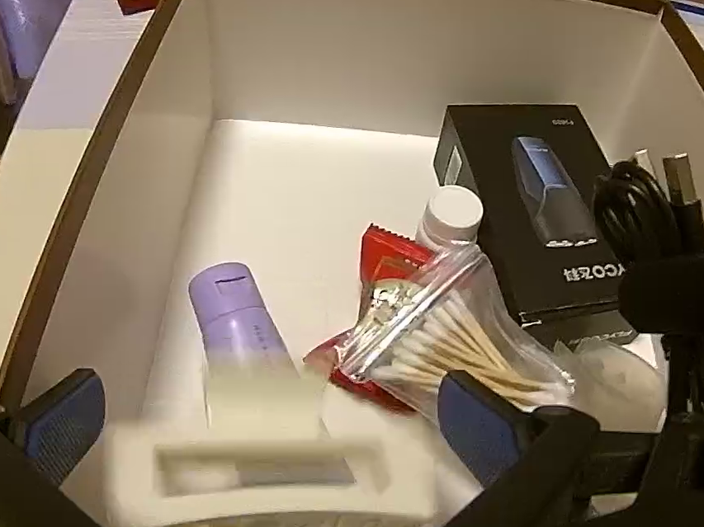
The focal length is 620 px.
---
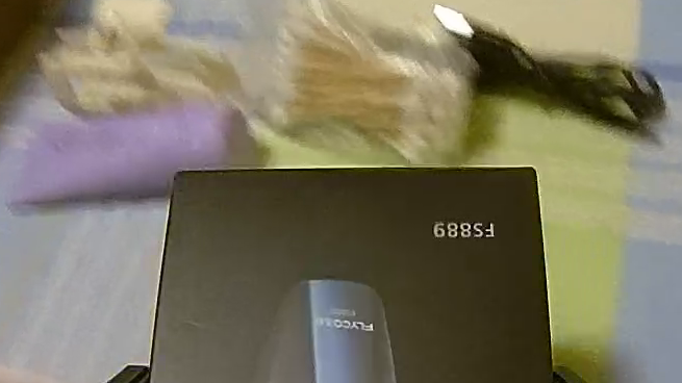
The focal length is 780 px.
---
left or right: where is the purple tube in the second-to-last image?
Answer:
left
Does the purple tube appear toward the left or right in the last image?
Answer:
left
